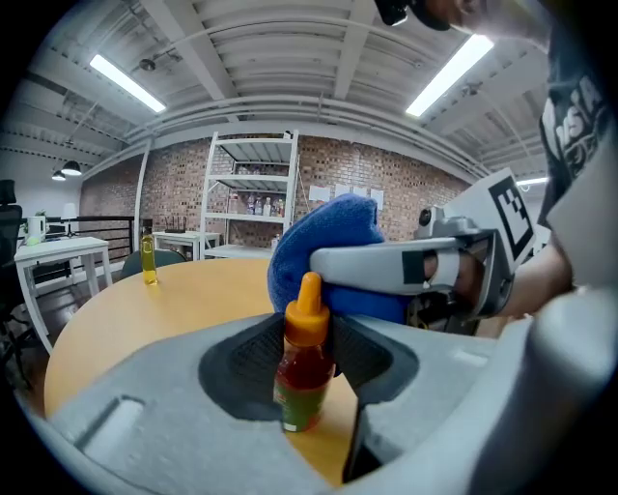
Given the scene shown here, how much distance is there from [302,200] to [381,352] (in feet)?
6.756

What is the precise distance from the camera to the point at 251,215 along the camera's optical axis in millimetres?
1508

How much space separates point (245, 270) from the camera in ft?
2.045

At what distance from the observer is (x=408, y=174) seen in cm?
205.8

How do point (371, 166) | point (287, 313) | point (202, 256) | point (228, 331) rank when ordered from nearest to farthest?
point (228, 331), point (287, 313), point (202, 256), point (371, 166)

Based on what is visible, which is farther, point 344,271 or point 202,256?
point 202,256

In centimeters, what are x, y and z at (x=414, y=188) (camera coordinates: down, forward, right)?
(-94.9, 208.8, 180.3)

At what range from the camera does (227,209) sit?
1.996 m

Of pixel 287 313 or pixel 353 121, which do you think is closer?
pixel 287 313

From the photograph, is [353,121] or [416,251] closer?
[416,251]

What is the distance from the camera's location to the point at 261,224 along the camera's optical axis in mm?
2037

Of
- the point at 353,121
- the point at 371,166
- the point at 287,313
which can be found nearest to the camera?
the point at 287,313

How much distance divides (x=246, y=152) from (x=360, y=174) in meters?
1.632

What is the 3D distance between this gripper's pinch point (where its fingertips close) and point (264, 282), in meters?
0.448

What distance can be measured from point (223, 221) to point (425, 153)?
3.685m

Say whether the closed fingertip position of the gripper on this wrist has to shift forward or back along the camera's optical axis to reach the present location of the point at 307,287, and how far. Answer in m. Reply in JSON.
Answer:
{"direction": "back", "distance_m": 0.022}

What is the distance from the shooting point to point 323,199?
2022 millimetres

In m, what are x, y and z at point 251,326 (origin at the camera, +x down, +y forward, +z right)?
(0.050, 0.078, -0.035)

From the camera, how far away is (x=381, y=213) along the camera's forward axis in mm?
2106

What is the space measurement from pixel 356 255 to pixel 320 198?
2.042 meters

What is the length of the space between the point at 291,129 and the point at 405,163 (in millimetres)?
1948

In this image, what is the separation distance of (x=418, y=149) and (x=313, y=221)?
10.555 feet

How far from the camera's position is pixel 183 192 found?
1911 mm

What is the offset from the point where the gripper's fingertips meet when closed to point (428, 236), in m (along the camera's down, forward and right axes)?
(-0.060, 0.001, 0.100)

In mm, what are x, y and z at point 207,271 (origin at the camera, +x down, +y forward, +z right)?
(117, 541, -431)

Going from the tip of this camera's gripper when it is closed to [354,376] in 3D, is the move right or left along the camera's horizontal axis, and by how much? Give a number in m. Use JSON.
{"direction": "right", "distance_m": 0.022}

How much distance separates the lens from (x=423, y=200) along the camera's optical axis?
83.48 inches
